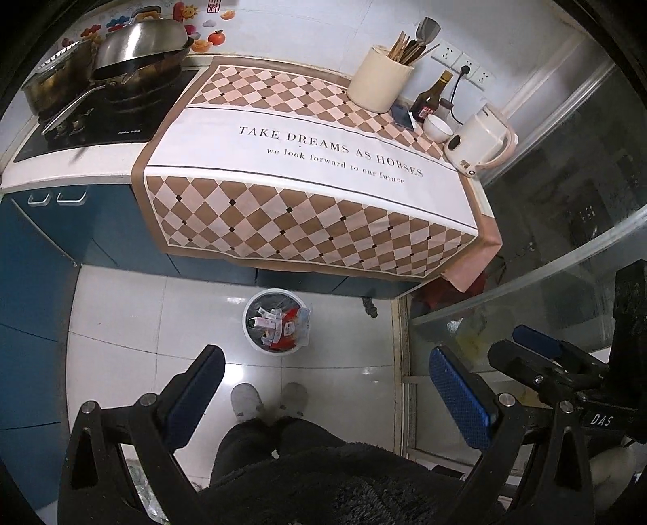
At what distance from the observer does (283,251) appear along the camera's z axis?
0.63 m

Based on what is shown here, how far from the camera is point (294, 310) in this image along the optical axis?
0.93 meters

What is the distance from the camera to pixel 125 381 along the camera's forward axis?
767 mm

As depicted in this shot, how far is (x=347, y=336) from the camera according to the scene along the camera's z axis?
1183 millimetres

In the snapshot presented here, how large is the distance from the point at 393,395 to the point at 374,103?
50.41 inches

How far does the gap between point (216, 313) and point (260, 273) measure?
0.33 m

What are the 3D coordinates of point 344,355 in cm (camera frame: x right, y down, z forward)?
(9.2, 39.0, 114.4)

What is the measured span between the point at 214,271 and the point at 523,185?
1.24 meters

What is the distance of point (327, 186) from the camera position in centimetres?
46.7

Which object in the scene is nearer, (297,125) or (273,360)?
(297,125)

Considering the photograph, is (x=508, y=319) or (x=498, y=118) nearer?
(x=498, y=118)

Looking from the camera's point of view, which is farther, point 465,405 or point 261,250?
point 261,250

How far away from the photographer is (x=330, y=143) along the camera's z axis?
1.710 feet

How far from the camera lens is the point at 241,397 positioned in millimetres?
886

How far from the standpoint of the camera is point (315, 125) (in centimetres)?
53.2

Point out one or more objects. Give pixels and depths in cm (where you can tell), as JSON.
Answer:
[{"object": "sauce bottle", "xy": [431, 100], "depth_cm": 63.4}, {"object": "phone", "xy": [404, 117], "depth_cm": 69.0}, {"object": "checkered cloth", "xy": [308, 160], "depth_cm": 47.9}, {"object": "glass partition", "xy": [566, 227]}, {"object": "utensil crock", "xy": [381, 78], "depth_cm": 53.2}, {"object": "kettle", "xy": [480, 139], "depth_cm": 54.6}]

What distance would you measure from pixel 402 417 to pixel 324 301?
2.459 feet

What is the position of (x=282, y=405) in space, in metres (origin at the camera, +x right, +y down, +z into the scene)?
(-0.181, 0.548, 0.928)
